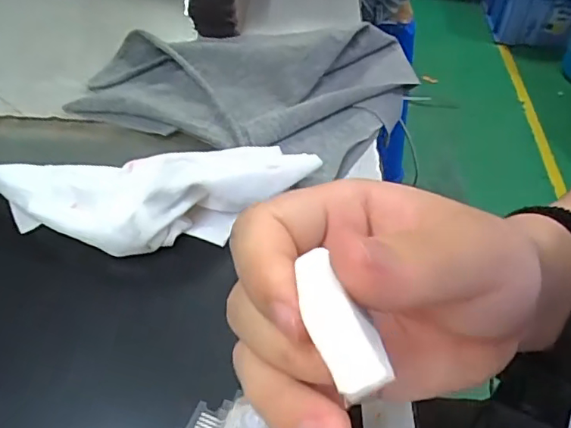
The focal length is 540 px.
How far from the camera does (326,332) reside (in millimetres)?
124

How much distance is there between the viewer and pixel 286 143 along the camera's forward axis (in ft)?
1.079

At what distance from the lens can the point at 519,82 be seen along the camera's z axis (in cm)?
200.3

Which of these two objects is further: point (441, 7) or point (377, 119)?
point (441, 7)

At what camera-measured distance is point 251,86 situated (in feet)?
1.123

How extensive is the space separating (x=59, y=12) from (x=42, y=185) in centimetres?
20.7

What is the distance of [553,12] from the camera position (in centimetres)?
232.9

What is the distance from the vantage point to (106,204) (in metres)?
0.271

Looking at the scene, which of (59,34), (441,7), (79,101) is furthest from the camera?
(441,7)

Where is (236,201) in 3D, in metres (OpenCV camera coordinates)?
(-0.025, -0.007, 0.279)

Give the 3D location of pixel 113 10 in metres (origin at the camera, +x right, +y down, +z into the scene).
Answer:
(-0.134, -0.159, 0.435)

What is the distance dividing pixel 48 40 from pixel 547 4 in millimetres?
2427

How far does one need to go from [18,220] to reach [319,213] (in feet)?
0.608

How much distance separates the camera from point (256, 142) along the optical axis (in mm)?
322

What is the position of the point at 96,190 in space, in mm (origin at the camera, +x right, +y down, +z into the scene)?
(-93, -12, 276)

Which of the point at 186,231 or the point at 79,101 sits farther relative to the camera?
the point at 79,101

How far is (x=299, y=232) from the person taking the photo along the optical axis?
0.537ft

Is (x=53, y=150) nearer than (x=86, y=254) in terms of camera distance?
No

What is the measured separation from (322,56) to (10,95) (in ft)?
0.654

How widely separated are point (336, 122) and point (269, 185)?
8.4cm

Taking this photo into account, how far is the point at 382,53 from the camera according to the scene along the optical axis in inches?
15.55

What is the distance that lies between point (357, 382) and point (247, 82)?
0.846ft

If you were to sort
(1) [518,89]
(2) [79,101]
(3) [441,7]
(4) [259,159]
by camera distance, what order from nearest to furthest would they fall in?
(4) [259,159]
(2) [79,101]
(1) [518,89]
(3) [441,7]
